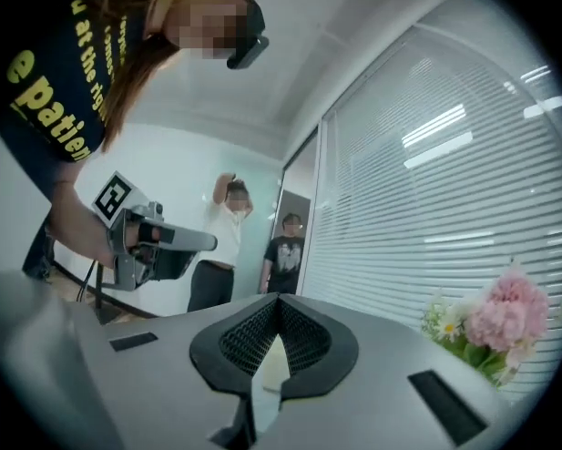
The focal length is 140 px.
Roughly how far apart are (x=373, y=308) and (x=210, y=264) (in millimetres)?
1062

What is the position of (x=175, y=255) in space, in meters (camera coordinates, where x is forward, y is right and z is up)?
(0.184, -0.168, -0.049)

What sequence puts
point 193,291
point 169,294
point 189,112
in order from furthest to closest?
point 189,112
point 169,294
point 193,291

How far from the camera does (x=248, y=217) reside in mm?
1633

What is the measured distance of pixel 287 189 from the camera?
1853 mm

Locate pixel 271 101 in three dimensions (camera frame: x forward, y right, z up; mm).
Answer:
(1728, -136, 1943)

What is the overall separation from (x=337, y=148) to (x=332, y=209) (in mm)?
451

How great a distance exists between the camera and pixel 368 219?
0.504 m

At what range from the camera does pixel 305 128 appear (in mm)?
1370

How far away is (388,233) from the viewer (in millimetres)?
408

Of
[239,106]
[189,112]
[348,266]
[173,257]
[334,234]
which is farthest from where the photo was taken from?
[239,106]

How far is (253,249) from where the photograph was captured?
161.8cm

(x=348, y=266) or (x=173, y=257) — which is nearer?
(x=173, y=257)

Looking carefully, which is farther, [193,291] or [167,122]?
[167,122]

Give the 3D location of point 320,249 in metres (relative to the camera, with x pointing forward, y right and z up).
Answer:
(0.745, 0.218, -0.135)

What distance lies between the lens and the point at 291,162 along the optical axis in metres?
1.724

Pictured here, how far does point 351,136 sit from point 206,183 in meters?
1.534

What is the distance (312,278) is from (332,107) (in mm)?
1346

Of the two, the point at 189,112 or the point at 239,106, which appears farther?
the point at 239,106

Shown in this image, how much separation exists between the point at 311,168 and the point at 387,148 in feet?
4.610

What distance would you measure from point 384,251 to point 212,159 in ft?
6.254

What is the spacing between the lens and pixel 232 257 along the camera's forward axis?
1.116m

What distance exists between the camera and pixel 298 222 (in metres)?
1.651
